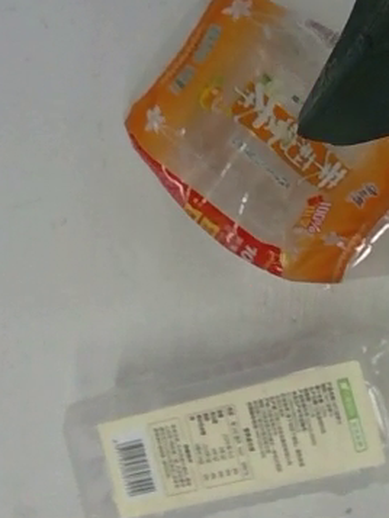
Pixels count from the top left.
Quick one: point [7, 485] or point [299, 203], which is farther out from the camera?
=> Point [7, 485] sits farther back.
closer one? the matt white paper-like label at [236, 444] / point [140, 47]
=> The matt white paper-like label at [236, 444] is nearer.
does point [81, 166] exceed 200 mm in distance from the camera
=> Yes
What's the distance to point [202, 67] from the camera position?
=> Maybe 320 mm.
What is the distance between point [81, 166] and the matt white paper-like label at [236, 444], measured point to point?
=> Around 208 mm, point to point.
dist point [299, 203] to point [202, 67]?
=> It's about 83 mm.
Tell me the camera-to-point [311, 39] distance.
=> Somewhere near 321 mm.
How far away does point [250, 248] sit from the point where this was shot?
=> Estimated at 329 mm.
